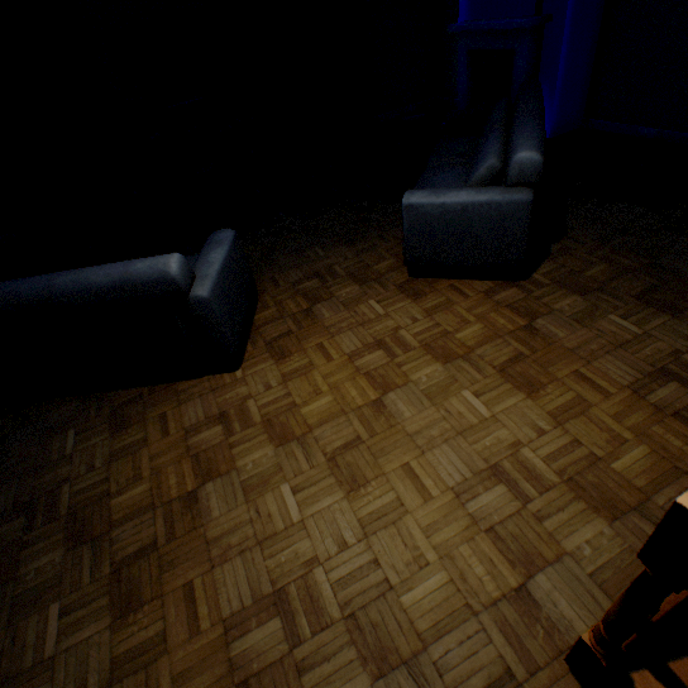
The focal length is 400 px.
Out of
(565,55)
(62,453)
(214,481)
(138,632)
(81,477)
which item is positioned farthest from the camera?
(565,55)

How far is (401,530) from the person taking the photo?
6.69 feet

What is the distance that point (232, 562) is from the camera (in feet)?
6.75

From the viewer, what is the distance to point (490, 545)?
1923 millimetres

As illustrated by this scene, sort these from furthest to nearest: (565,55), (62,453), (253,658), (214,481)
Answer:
(565,55), (62,453), (214,481), (253,658)

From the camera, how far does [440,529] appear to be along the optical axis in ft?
6.60

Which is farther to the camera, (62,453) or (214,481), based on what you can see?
(62,453)

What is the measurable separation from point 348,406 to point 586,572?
1.46 meters

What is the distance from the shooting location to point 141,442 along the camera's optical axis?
2748mm

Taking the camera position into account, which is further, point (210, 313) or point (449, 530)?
point (210, 313)

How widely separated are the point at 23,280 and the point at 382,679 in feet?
9.90

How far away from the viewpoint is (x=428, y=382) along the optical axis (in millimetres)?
2715

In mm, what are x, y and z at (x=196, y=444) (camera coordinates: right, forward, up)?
(-968, 2652, -656)

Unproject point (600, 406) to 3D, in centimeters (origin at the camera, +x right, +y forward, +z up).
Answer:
(147, 237, -36)

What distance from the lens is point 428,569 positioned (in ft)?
6.20

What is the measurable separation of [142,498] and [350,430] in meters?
1.31

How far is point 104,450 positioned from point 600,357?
3.34m

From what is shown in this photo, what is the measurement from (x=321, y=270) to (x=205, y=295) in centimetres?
162

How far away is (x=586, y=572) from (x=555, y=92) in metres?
5.79

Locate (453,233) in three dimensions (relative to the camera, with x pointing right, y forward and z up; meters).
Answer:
(0.86, 3.19, 0.88)

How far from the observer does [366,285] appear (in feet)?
12.1

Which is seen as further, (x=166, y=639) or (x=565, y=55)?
(x=565, y=55)

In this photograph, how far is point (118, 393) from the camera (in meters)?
3.16
